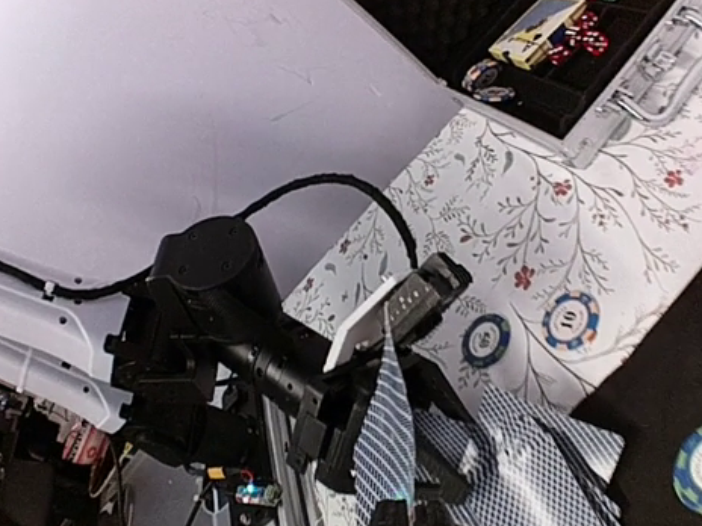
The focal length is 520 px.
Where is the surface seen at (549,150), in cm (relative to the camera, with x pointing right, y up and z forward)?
(15.6, 8.9, 37.9)

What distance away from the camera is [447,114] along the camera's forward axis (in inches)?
22.84

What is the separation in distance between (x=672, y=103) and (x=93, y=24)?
0.533 meters

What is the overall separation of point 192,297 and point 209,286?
0.046 feet

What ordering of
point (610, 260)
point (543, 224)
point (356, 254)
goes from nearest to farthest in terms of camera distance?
point (610, 260), point (543, 224), point (356, 254)

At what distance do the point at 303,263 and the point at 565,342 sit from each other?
0.422 metres

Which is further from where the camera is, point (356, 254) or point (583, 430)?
point (356, 254)

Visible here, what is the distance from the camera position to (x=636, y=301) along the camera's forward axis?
27.2 centimetres

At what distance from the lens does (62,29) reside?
0.445 meters

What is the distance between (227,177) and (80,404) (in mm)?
303

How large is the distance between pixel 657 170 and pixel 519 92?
0.178 metres

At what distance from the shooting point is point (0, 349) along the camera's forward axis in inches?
14.11

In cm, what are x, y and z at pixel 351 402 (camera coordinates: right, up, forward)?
(0.0, -7.8, 28.1)

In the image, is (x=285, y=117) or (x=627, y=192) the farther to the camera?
(x=285, y=117)

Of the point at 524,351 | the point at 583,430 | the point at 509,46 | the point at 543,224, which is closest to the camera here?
the point at 583,430

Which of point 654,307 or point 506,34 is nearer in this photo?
point 654,307

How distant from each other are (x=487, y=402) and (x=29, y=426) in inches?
148.54

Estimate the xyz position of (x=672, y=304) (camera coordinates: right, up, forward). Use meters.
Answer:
(0.179, -0.024, 0.249)

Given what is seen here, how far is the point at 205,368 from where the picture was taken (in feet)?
1.129

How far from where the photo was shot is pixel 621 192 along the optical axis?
31.5 centimetres

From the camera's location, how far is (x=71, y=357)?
0.335 meters

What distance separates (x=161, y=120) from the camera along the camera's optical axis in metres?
0.530

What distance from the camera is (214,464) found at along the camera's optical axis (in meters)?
0.472
